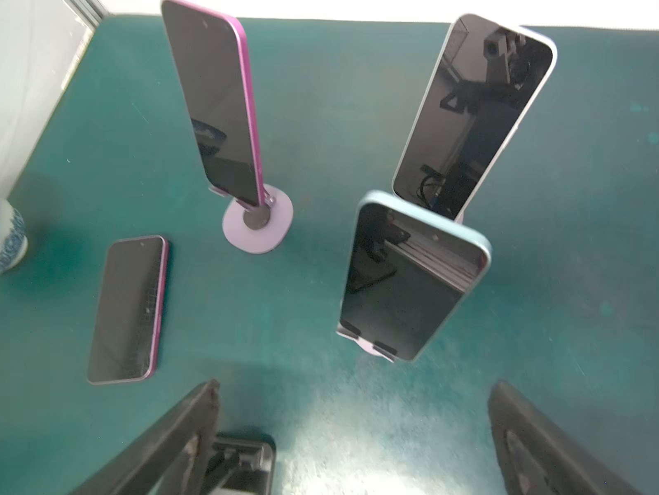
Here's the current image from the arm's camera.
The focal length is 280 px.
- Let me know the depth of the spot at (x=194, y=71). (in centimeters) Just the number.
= 21
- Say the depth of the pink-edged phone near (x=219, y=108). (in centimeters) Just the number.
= 22
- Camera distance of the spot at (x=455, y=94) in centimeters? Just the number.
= 20
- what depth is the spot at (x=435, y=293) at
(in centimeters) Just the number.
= 16
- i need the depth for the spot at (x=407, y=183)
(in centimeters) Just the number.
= 26
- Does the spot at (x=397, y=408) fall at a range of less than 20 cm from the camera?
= no
